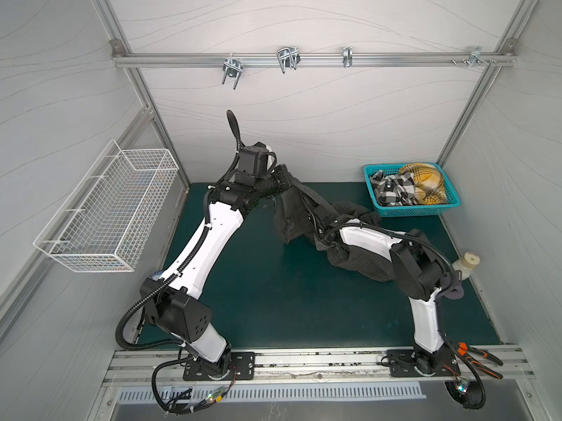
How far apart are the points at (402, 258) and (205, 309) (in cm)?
40.0
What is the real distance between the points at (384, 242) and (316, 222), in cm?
25.5
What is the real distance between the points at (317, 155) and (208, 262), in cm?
83.5
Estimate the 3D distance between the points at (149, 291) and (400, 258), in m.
0.472
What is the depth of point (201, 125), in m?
1.017
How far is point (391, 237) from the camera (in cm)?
58.8
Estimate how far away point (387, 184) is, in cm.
111.1
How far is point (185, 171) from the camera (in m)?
1.222
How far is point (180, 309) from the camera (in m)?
0.411
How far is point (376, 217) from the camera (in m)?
1.051
